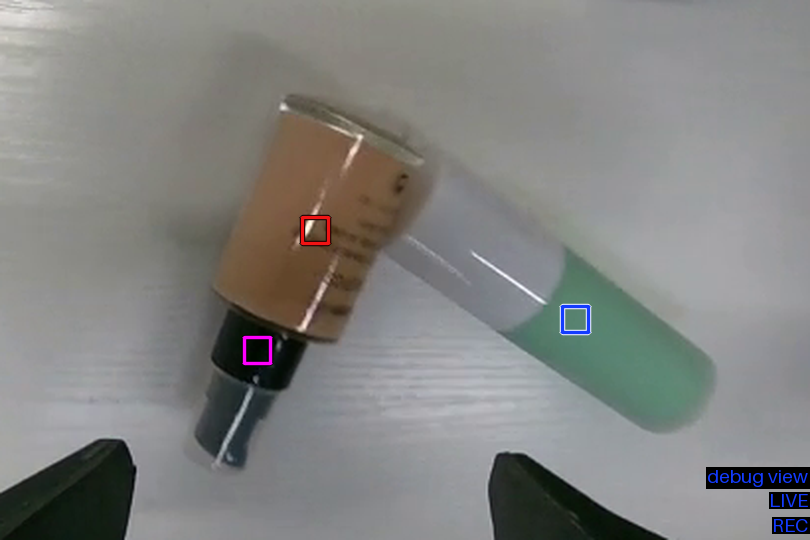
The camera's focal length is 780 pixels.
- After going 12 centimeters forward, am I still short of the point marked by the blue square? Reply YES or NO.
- NO
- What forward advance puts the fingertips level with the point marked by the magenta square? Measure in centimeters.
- 4.6 centimeters
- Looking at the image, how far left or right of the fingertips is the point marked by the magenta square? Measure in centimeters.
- left: 1.4 centimeters
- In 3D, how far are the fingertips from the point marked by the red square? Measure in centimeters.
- 5.8 centimeters
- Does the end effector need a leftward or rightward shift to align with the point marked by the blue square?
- right
